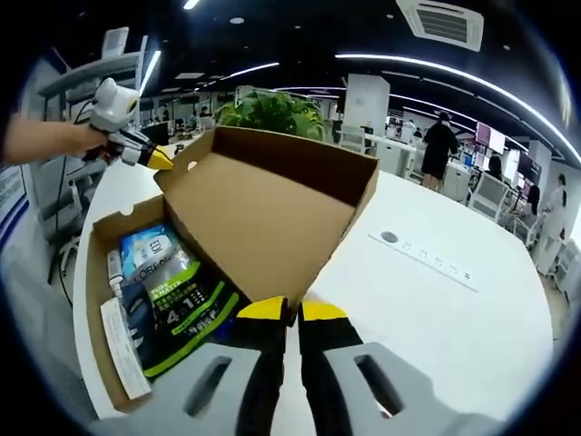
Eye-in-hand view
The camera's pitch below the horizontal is 32 degrees.
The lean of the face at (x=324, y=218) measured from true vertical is 63 degrees.
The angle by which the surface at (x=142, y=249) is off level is 8 degrees.
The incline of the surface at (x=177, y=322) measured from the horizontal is 10 degrees.
